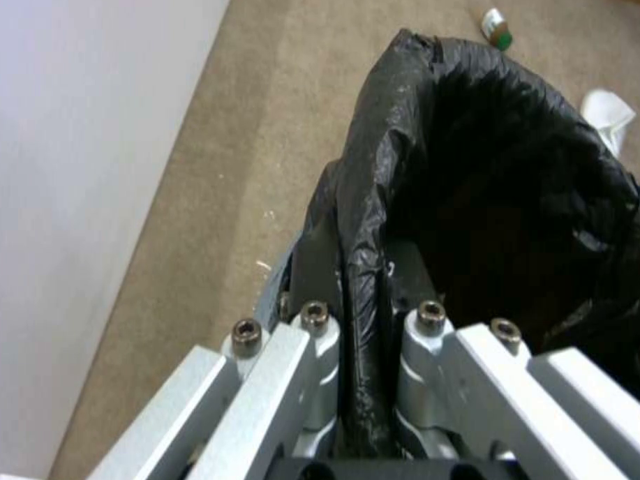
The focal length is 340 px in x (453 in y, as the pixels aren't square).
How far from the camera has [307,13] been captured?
33.75 inches

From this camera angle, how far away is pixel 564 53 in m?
0.982

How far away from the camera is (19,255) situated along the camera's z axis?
1.004ft

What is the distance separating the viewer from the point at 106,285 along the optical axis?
45.1cm

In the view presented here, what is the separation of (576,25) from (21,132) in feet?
4.541

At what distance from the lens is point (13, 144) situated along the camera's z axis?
11.25 inches

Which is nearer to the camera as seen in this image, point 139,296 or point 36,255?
point 36,255

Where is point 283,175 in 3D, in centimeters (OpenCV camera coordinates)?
(-6.8, -9.0, 63.4)

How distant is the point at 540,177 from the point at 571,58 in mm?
1070

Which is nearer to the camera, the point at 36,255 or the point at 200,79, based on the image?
the point at 36,255

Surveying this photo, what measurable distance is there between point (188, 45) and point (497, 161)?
1.969ft

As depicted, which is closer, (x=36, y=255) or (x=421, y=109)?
(x=421, y=109)

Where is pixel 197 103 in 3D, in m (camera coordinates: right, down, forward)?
(-0.242, -0.202, 0.671)

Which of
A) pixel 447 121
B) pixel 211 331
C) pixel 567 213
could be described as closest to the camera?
pixel 447 121

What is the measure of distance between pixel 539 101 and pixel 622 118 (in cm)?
95.5

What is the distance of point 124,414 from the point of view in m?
0.436

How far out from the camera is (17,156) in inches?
11.44

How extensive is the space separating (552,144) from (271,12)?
0.806m

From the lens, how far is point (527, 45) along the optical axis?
0.969 metres

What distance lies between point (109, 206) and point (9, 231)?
14.6 centimetres

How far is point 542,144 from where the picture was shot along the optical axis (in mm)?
167

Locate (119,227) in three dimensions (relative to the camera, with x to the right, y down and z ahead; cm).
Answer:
(-27.4, -1.2, 46.5)

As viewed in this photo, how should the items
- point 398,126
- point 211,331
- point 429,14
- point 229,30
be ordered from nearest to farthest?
1. point 398,126
2. point 211,331
3. point 229,30
4. point 429,14
